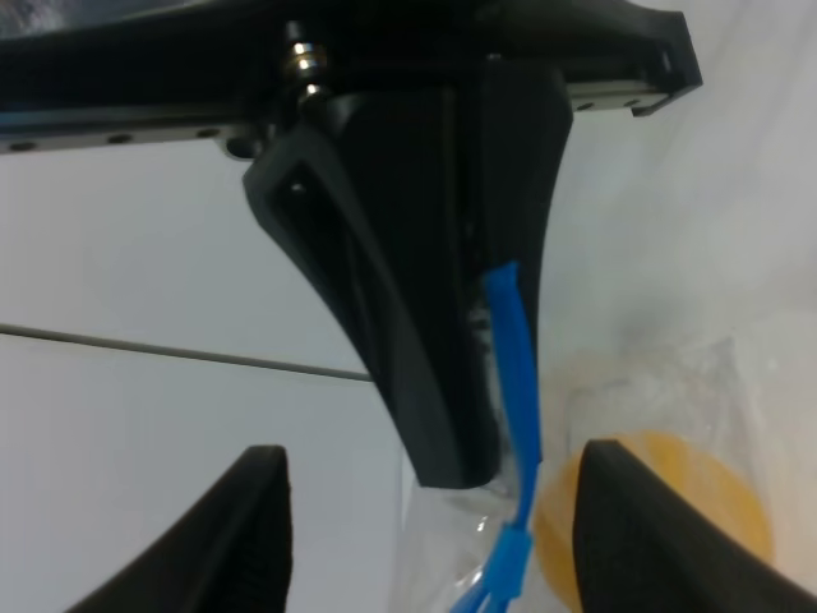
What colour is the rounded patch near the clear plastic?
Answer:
Yellow-orange
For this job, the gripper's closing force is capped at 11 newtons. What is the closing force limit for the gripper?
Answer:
The closing force limit is 11 newtons.
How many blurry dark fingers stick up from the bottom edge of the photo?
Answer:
Two
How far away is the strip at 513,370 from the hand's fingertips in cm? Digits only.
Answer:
2.5
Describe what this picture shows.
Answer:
A close view of a black mechanical part with a narrow blue piece against it, above clear plastic and a rounded yellow-orange patch, with pale surfaces behind and two blurry dark fingers at the bottom.
